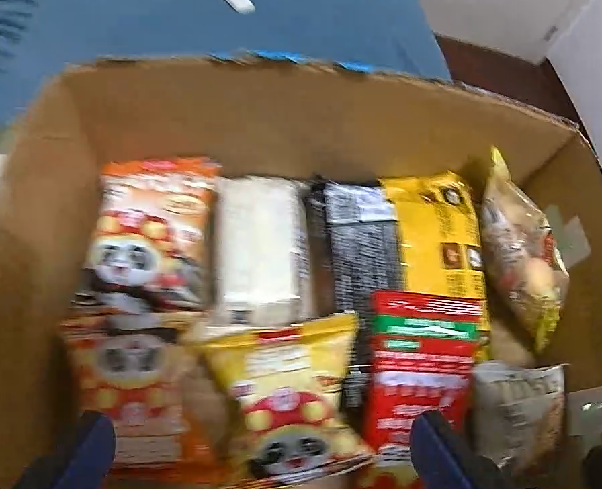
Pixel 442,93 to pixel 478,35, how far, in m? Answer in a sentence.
The actual distance between pixel 442,93 and pixel 478,35 is close to 1.93 metres.
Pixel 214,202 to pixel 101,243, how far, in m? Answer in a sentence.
The actual distance between pixel 214,202 and pixel 101,243 is close to 0.07 metres.
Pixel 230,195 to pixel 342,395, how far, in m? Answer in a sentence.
The actual distance between pixel 230,195 and pixel 342,395 is close to 0.13 metres.
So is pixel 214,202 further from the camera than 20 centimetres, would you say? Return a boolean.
True
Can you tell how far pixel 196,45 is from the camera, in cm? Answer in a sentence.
The estimated depth of pixel 196,45 from the camera is 81 centimetres.
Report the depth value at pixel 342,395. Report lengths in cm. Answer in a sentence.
Pixel 342,395 appears at a camera distance of 22 centimetres.
